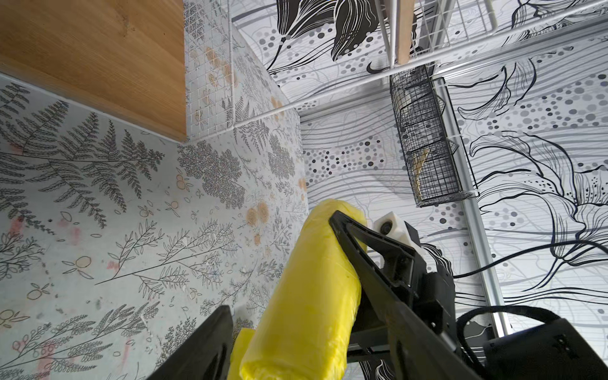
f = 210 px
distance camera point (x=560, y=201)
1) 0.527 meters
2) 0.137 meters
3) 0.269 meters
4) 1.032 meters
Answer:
1) 0.527 meters
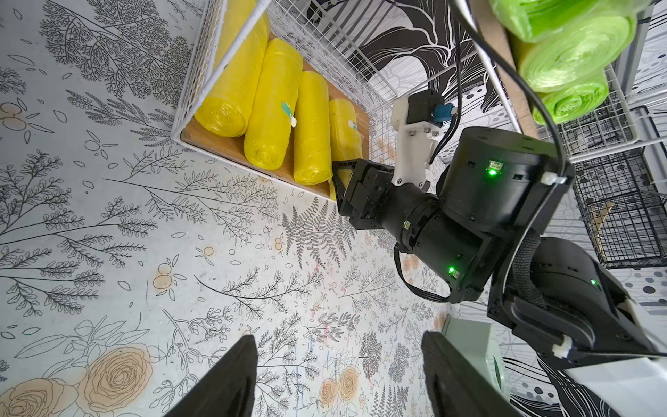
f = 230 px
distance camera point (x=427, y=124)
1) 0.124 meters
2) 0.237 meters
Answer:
2) 0.237 meters
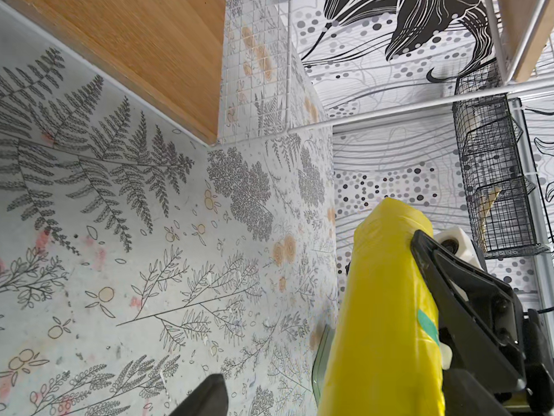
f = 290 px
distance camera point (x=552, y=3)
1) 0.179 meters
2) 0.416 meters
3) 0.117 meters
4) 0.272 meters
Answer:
3) 0.117 meters
